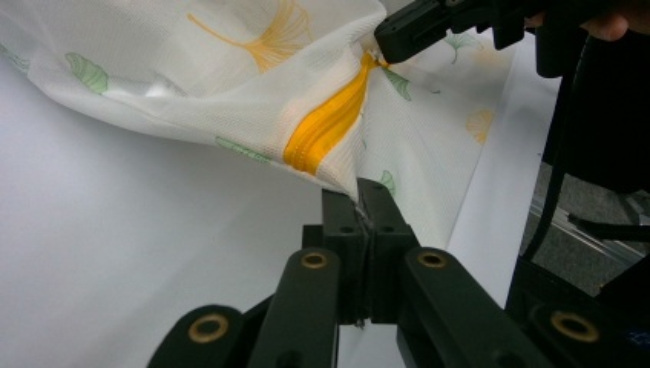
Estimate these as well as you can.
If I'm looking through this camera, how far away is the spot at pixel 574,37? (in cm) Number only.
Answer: 21.3
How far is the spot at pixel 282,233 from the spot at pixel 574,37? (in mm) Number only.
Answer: 223
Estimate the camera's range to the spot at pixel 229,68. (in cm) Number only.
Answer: 17.6
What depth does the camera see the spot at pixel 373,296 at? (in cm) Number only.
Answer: 7.9
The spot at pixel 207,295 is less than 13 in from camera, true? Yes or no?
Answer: yes
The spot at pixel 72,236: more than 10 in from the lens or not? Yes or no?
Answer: no
